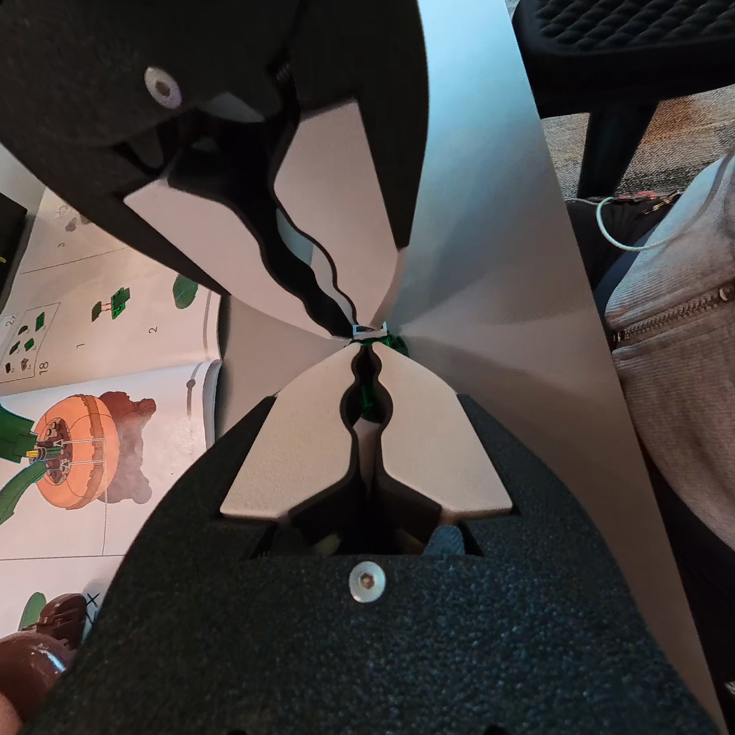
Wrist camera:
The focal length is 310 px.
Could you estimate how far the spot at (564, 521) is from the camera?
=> The depth is 6.1 cm.
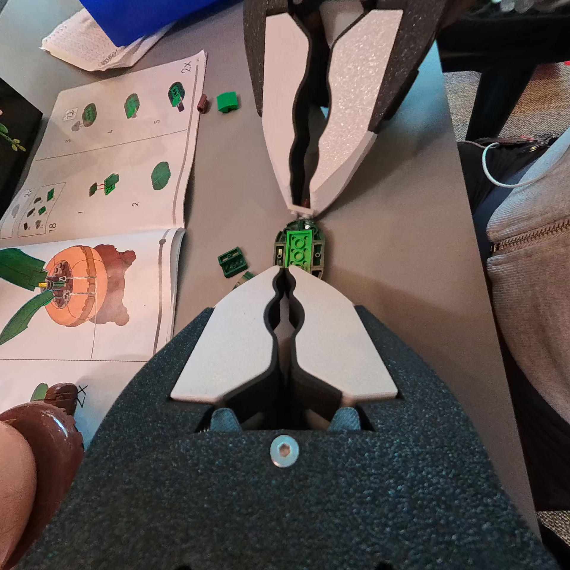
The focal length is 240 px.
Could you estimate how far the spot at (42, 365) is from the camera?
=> The depth is 16.3 cm.
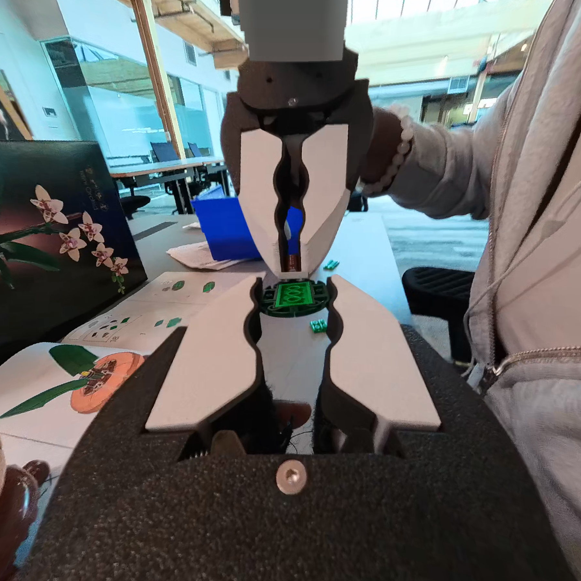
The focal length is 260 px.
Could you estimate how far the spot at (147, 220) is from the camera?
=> The depth is 80.4 cm.
